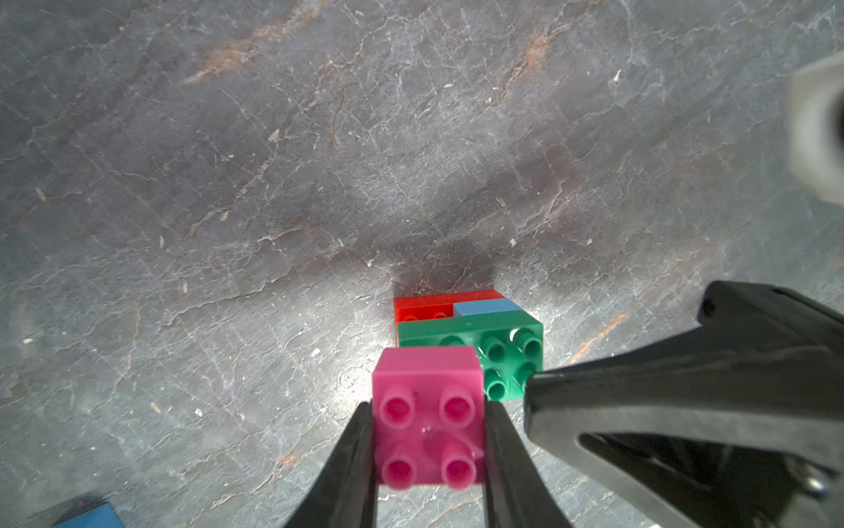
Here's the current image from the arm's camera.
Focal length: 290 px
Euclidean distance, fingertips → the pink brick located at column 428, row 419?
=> My estimate: 16 millimeters.
